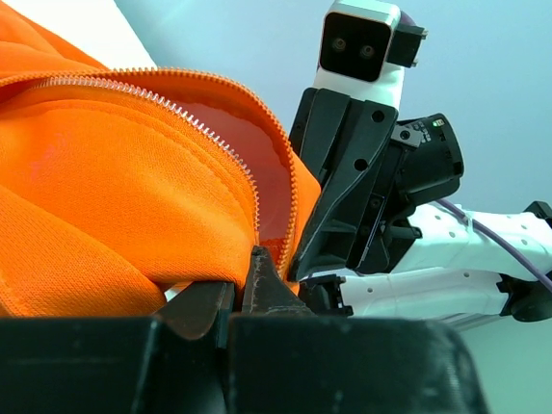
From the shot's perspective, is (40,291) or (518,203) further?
(518,203)

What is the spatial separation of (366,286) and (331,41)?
32.9cm

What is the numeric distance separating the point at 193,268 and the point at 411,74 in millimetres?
696

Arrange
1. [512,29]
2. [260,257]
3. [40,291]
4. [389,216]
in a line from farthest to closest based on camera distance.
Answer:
[512,29] > [389,216] > [260,257] > [40,291]

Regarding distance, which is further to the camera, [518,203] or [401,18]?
[518,203]

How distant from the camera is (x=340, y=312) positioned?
46.9 cm

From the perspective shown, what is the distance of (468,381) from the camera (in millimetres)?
32

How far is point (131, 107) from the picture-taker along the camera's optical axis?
0.402 feet

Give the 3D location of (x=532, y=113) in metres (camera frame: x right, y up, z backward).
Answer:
(0.447, 0.164, -0.674)

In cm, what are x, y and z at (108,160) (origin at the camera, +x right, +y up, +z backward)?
(-5.0, 1.4, -11.1)

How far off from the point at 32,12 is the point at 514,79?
2.467 feet

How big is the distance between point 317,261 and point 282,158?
2.74 inches

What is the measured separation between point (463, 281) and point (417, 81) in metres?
0.386

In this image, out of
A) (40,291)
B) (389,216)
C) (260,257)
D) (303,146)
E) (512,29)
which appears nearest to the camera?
(40,291)

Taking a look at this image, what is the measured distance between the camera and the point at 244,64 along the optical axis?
2.365 ft

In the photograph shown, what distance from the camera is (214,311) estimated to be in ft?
0.268

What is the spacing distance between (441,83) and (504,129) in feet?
0.465

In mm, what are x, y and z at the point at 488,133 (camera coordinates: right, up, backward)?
(386, 134, -698)

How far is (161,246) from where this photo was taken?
3.93 inches

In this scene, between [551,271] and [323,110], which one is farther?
[551,271]

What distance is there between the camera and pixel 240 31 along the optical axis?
70.3cm

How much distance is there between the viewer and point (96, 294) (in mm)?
91

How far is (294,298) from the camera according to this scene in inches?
3.59
